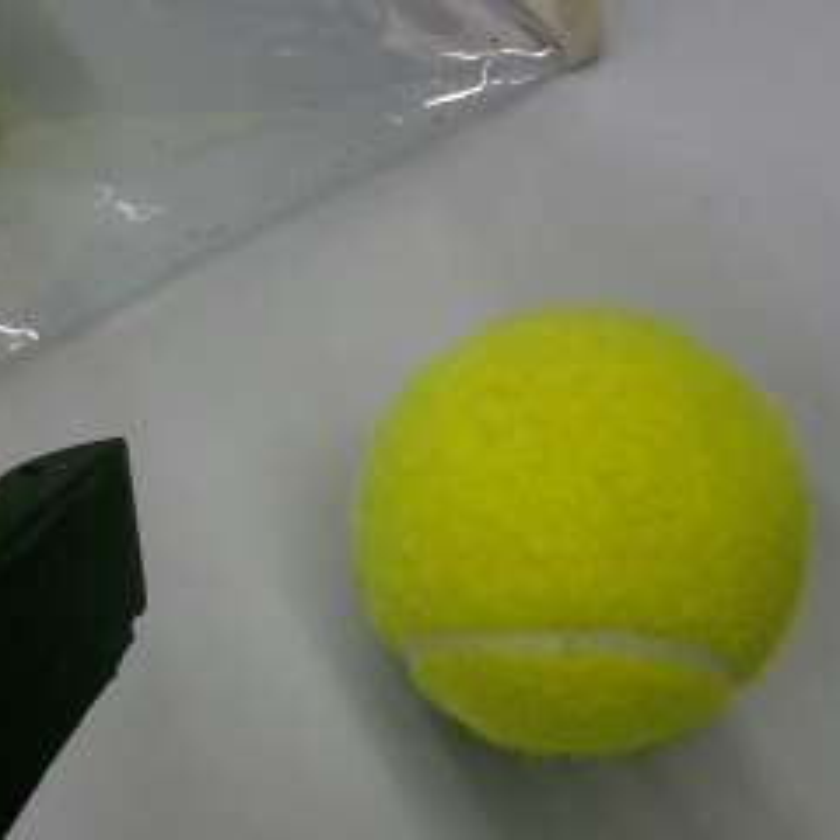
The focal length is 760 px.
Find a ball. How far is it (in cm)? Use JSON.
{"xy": [586, 516], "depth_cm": 8.8}
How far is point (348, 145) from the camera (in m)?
0.186
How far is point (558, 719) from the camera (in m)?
0.096
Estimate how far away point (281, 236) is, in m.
0.179
